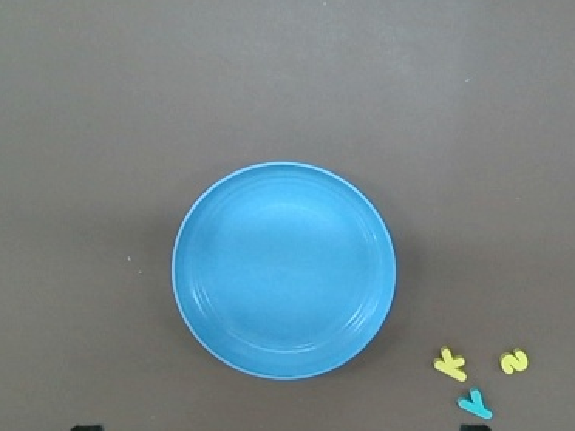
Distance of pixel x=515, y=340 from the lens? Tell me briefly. Somewhere near 556 millimetres.
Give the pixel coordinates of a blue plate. x=285, y=272
